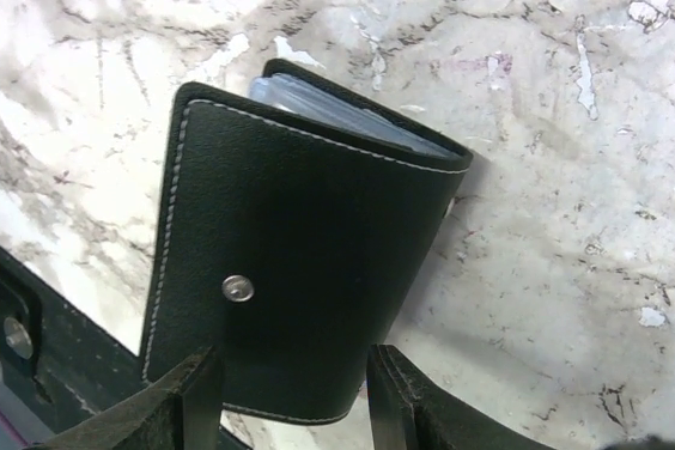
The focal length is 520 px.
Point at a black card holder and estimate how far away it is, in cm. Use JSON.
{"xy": [304, 206], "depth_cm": 13.2}
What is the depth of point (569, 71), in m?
0.125
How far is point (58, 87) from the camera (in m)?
0.237
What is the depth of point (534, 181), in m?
0.139
